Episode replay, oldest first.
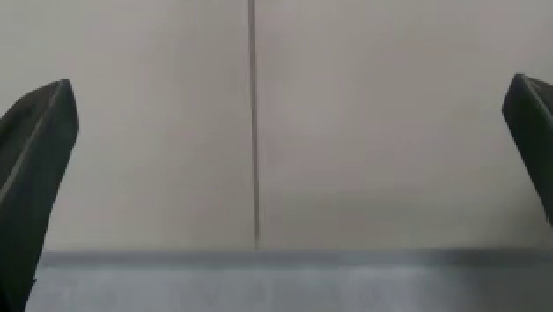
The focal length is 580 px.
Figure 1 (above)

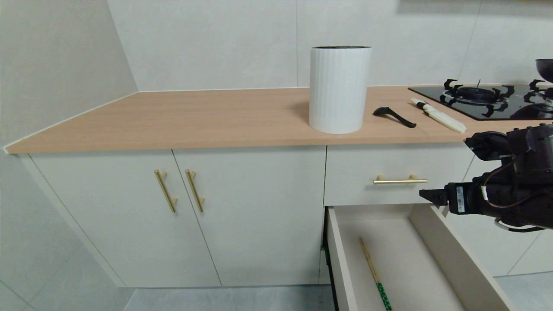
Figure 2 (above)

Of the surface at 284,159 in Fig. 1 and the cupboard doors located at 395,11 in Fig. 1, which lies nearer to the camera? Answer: cupboard doors located at 395,11 in Fig. 1
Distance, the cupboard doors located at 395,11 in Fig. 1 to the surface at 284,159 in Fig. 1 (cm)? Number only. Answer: 22.8
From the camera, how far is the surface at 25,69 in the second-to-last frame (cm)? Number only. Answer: 60.2
